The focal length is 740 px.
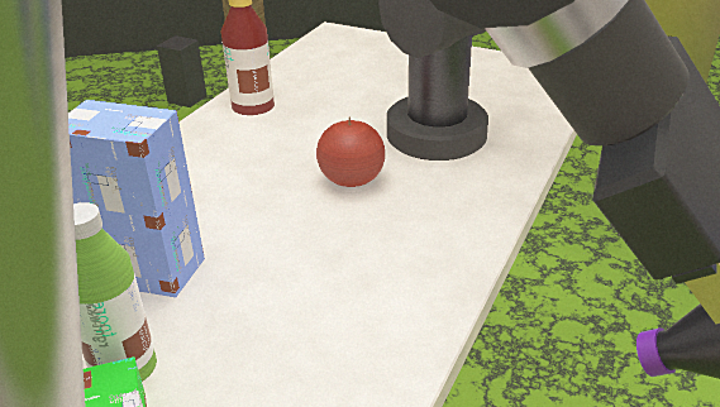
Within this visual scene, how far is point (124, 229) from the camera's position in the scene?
69.5 centimetres

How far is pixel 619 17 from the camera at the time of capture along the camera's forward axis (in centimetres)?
31.2

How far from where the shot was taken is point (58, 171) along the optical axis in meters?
0.30

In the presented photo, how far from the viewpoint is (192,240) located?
0.75 meters

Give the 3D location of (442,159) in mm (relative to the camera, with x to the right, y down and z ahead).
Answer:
(104, -55, 933)

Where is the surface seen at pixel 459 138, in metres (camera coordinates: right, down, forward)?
(0.124, -0.081, 0.920)

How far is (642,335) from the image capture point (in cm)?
47.1

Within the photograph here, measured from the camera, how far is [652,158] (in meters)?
0.32

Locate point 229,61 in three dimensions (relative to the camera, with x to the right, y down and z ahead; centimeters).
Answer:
(-17.4, -19.0, 101.7)

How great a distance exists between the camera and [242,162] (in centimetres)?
94.4

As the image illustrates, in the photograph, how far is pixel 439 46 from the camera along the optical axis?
2.795 ft

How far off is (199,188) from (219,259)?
14.6 centimetres

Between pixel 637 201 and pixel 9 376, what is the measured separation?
286mm

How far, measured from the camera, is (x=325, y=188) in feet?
2.91

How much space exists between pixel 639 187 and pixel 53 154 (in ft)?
0.79

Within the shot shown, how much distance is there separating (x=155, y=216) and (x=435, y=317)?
0.894 feet
